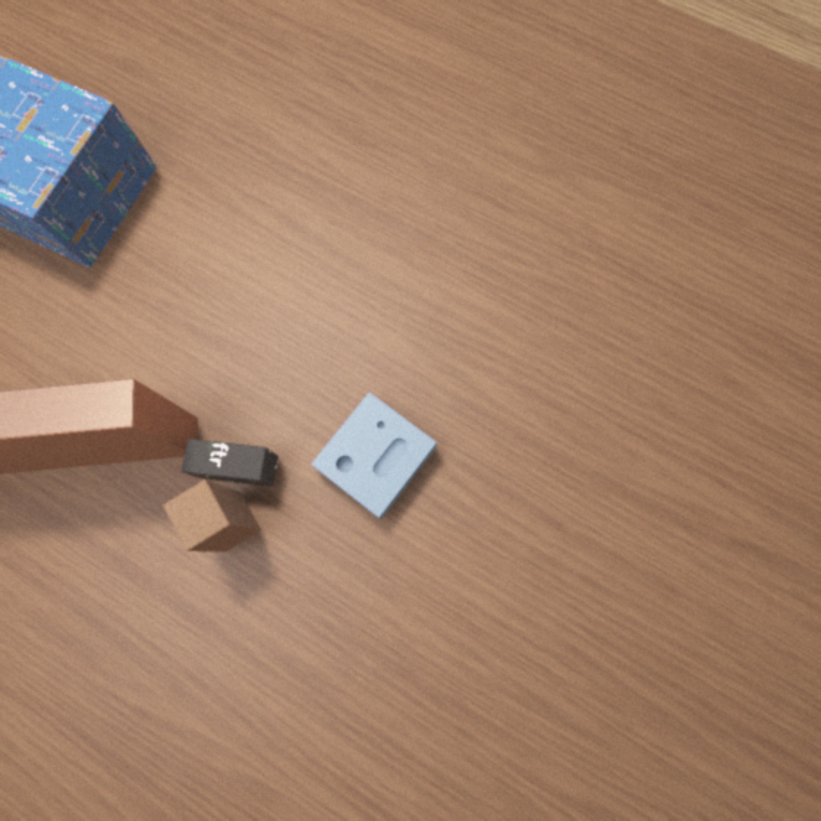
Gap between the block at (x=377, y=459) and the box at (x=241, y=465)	3.3 cm
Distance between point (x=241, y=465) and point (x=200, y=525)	6.3 cm
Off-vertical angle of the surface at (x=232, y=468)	88 deg
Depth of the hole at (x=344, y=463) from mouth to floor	1.0 cm
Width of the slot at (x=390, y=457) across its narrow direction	1.3 cm
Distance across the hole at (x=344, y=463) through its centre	1.4 cm
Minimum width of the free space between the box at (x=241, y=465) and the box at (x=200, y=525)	0.7 cm
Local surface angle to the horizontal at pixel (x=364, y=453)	0 deg
